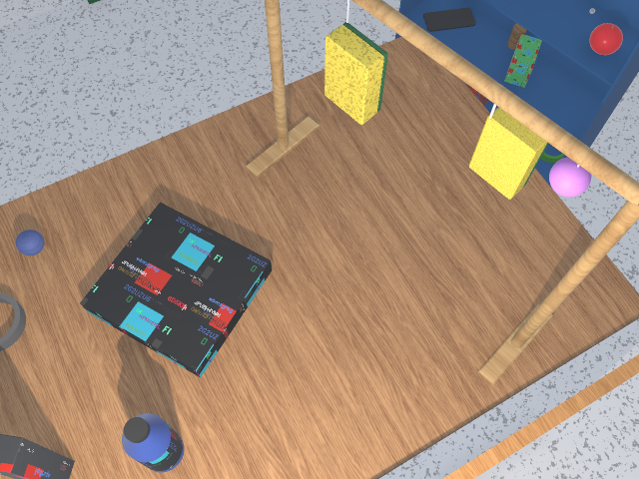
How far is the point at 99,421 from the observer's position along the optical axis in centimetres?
100.4

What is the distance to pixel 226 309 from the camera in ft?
3.41

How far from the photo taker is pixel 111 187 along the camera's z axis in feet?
3.90

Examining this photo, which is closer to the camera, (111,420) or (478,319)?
(111,420)

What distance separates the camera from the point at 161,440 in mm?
867

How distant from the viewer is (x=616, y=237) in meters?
0.69

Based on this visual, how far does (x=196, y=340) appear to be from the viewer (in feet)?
3.34

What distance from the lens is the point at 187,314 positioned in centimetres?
103.6

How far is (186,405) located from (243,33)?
167.7 cm

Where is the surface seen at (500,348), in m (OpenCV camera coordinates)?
(0.289, 0.175, 1.042)

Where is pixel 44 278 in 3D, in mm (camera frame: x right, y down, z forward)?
(-455, 65, 1108)

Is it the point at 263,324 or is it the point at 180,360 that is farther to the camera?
the point at 263,324

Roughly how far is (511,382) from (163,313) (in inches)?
21.97

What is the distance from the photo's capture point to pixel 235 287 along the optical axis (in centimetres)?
105.7

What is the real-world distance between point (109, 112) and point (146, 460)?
158.4 centimetres

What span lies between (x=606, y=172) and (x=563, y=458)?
1.29 meters

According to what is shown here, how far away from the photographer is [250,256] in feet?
3.55

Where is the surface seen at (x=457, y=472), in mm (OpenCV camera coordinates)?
(175, 295, 829)

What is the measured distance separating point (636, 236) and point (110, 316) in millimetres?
1631

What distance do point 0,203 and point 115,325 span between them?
4.006 ft
